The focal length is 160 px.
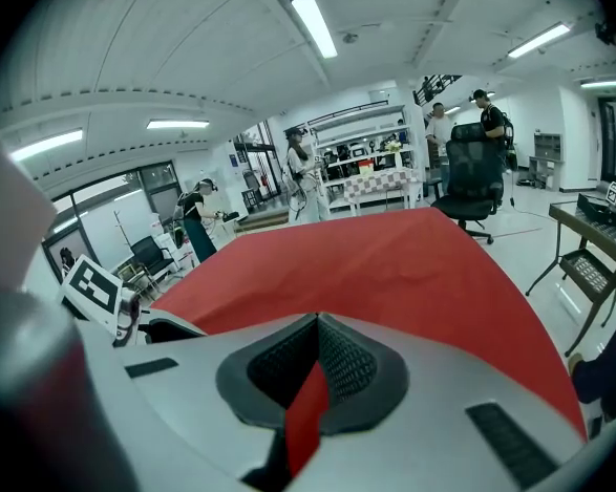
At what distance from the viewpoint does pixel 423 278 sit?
19.9cm

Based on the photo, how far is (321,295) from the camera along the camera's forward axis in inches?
9.66

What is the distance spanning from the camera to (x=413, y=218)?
365 millimetres

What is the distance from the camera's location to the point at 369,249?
314 mm

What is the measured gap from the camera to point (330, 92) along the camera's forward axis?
2.490m

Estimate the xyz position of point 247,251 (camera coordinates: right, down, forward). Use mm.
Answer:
(-204, 18, 518)

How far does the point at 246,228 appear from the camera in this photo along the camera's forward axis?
4.198 meters

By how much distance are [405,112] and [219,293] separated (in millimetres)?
3793

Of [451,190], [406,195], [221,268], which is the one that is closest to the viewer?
[221,268]

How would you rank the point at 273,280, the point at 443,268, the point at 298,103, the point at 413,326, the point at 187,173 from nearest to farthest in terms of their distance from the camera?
1. the point at 413,326
2. the point at 443,268
3. the point at 273,280
4. the point at 298,103
5. the point at 187,173

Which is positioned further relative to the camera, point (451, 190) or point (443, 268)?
point (451, 190)

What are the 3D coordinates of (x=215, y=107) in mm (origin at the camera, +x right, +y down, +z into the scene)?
(-1741, -2476, 2093)

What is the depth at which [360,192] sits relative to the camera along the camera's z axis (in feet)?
5.625

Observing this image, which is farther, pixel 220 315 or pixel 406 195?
pixel 406 195

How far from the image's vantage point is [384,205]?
2777 millimetres

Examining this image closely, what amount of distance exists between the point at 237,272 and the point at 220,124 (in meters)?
4.386

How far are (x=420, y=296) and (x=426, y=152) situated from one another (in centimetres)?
552.3

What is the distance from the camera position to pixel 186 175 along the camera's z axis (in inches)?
131.28

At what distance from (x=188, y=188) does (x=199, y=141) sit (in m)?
1.458

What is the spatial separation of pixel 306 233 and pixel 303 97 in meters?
3.866

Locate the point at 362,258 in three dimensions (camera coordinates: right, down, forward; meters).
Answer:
(0.105, 0.025, 0.293)

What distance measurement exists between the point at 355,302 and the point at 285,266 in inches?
7.44

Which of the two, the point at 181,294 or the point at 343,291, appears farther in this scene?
the point at 181,294
